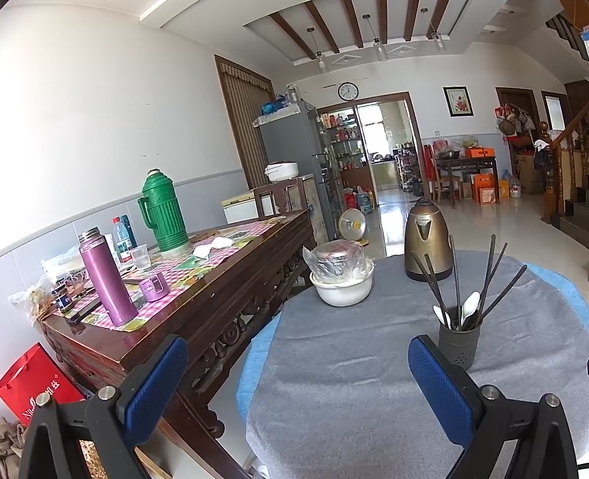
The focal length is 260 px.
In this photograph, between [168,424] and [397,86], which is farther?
[397,86]

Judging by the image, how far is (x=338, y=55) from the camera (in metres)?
3.341

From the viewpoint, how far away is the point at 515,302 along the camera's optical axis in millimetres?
447

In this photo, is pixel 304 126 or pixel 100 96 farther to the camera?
pixel 304 126

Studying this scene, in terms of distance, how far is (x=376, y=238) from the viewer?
2950 mm

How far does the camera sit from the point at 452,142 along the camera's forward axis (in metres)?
3.717

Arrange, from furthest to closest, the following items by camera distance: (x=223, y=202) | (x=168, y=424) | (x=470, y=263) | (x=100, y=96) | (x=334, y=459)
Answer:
(x=223, y=202) → (x=100, y=96) → (x=470, y=263) → (x=168, y=424) → (x=334, y=459)

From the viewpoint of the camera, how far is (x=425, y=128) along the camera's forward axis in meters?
3.835

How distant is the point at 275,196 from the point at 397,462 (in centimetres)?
173.6

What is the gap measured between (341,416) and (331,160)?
12.483 ft

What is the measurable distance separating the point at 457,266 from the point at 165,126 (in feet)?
6.592

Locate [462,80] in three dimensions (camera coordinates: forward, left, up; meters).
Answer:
(3.257, -2.910, 2.884)

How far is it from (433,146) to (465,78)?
1550 mm

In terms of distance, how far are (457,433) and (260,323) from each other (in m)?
0.674

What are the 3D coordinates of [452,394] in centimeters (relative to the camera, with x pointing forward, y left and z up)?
(6.6, -5.5, -5.2)

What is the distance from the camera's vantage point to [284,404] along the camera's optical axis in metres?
0.402

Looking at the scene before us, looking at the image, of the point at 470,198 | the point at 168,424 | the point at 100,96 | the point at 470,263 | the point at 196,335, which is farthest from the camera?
the point at 470,198

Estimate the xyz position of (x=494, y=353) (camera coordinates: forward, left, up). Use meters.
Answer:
(0.351, -0.380, -0.206)

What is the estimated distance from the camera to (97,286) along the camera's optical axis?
386 mm

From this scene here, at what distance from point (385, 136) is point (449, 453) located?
16.243 ft

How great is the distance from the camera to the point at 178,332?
0.422 metres

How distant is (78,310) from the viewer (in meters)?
0.556
